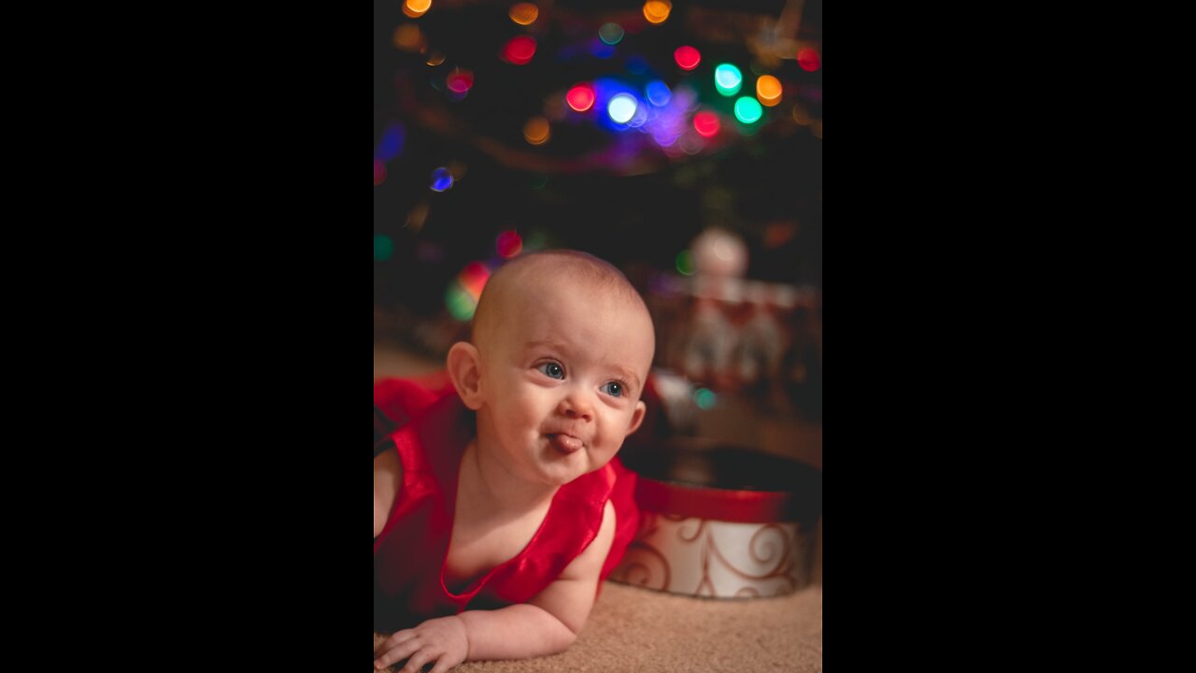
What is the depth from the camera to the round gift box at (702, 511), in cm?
110.2
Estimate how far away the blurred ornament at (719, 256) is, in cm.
187.7
